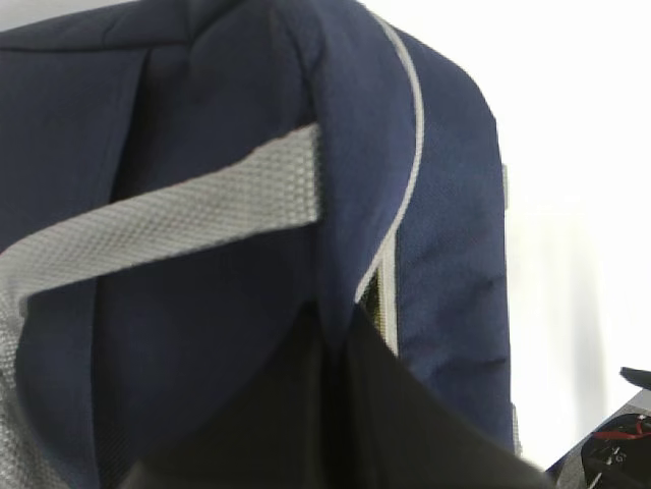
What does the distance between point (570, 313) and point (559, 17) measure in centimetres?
32.4

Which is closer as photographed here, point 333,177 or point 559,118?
point 333,177

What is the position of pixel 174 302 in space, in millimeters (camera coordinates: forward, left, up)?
(140, 42, -21)

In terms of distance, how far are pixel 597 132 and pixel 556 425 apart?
33.6 cm

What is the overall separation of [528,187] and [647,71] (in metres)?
0.291

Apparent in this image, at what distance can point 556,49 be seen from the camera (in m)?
0.540

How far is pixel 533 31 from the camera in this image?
1.695 ft

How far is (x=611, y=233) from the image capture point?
0.615 m

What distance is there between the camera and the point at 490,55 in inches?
18.99

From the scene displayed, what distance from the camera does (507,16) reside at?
1.618ft

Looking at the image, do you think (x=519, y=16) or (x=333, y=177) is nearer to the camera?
(x=333, y=177)

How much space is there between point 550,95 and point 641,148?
0.204 metres

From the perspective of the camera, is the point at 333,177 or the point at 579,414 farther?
the point at 579,414

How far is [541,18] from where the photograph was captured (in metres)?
0.524

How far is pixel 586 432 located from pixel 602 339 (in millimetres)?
110

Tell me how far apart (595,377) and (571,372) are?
0.171 feet

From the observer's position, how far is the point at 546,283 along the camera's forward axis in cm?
54.6

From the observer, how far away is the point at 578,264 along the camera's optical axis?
1.894 feet

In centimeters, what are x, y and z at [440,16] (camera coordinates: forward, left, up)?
(44.4, -10.2, 18.6)

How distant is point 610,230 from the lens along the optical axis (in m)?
0.614

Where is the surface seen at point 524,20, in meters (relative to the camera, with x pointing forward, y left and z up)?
(0.508, -0.200, 0.208)
